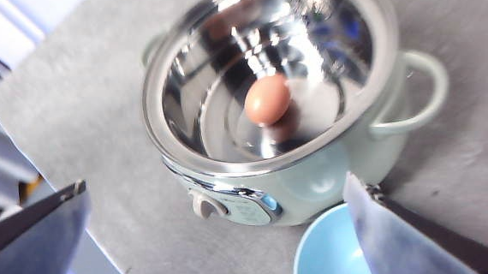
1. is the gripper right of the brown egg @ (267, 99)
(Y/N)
N
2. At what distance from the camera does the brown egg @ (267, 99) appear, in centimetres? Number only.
37.6
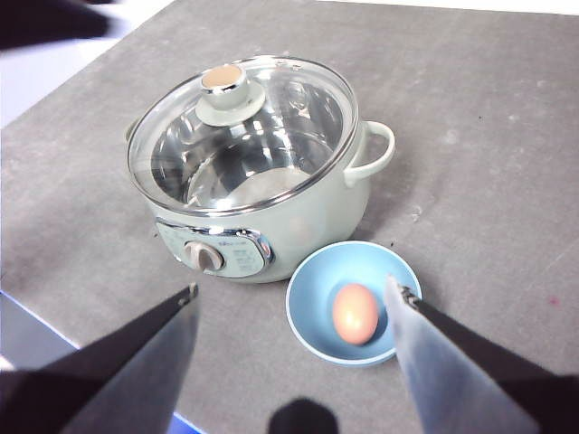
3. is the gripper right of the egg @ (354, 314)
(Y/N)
N
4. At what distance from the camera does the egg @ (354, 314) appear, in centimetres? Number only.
36.8
